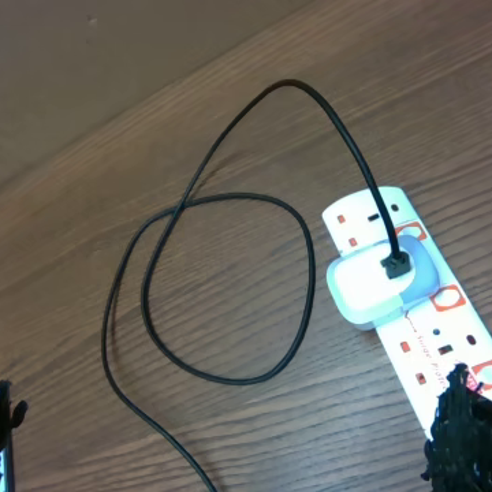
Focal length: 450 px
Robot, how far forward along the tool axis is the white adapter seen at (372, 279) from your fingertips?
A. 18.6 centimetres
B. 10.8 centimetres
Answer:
A
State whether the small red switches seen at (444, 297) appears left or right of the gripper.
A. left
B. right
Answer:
B
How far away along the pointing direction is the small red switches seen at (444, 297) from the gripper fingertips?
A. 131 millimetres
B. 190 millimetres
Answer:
B
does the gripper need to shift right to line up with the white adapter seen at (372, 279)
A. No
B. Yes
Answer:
B
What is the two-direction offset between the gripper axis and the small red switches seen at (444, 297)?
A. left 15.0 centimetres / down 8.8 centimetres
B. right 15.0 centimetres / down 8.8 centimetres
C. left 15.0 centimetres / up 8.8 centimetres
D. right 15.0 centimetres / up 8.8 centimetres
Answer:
B
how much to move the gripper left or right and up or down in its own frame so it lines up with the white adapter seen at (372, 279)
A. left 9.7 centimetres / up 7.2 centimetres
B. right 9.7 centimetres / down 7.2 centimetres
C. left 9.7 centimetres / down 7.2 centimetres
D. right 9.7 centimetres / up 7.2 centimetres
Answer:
B
